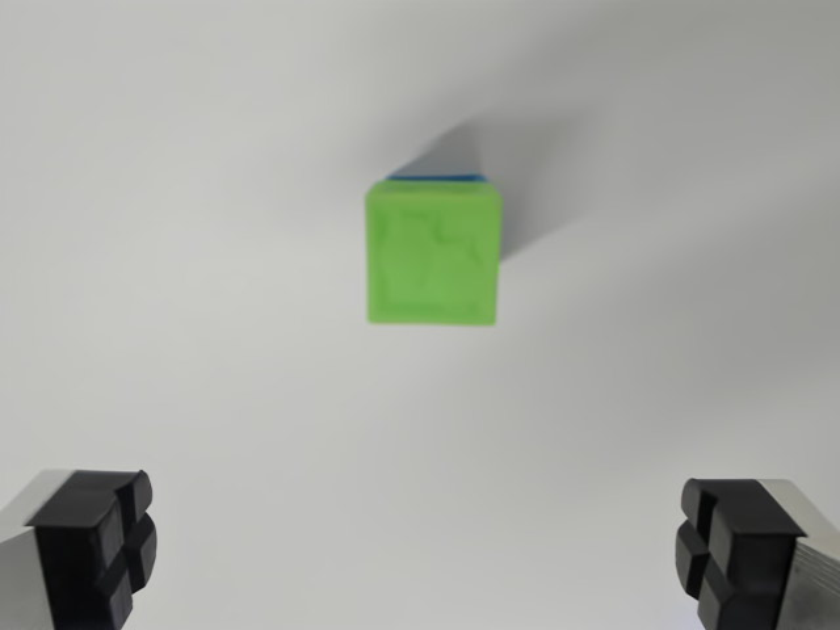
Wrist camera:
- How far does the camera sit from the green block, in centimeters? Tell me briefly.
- Roughly 26.6 cm from the viewpoint.
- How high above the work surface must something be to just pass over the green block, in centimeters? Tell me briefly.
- Its top is 10.4 cm up.
